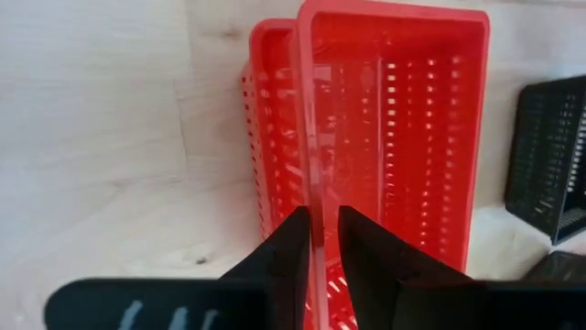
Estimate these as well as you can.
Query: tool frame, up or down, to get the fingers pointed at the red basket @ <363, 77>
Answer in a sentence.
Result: To aim directly at the red basket @ <363, 77>, the end effector must shift, in its own frame, up.
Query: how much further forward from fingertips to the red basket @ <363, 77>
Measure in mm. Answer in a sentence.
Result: The red basket @ <363, 77> lies ahead of the gripper tips, along the gripper axis, by 90 mm.
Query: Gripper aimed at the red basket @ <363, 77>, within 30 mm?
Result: nope
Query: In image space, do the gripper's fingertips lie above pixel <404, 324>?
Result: Yep.
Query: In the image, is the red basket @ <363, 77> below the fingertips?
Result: Nope.
